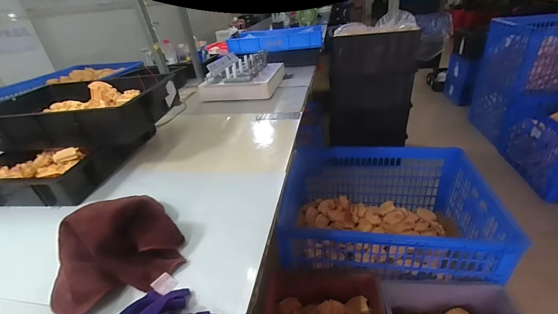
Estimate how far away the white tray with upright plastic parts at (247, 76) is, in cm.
129.9
